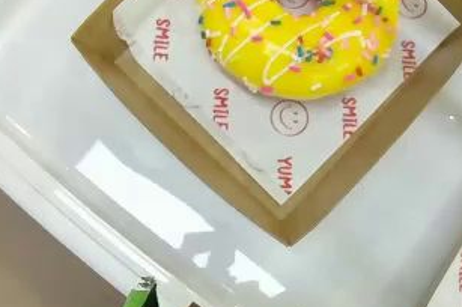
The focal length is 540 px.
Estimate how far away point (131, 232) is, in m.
0.233
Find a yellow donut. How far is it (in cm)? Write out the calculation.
Pixel: (285, 53)
Edge pixels: (197, 1), (396, 1)
Span in pixels = 396 − 197 = 199 px
True span ≈ 8.8 cm
Distance from the camera = focal length × true span ÷ span in pixels = 540 × 8.8 ÷ 199 = 23.9 cm
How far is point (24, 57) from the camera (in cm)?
23.8
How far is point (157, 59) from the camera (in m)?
0.247
